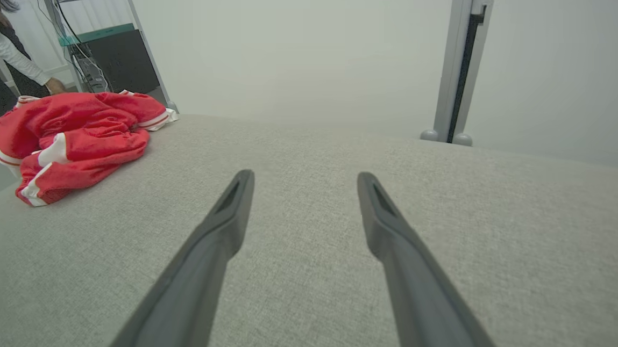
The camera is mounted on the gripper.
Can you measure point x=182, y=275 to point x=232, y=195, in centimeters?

about 3.4 centimeters

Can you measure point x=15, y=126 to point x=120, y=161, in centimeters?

about 16.0 centimeters

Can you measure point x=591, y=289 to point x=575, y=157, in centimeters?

about 49.8 centimeters

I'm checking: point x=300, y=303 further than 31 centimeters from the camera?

nope

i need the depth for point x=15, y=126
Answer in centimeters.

about 35.0 centimeters

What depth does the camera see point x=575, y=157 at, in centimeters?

about 50.3 centimeters

